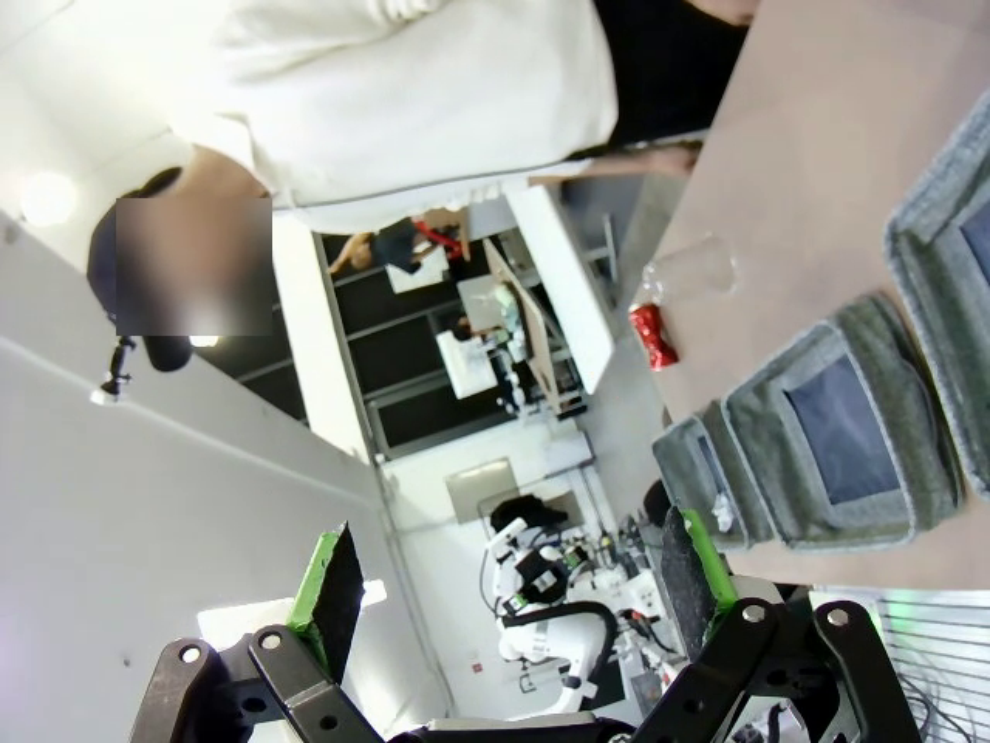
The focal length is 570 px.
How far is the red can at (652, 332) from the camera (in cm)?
103.1
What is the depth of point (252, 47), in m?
0.485
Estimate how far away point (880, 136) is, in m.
0.363
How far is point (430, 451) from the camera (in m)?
5.597
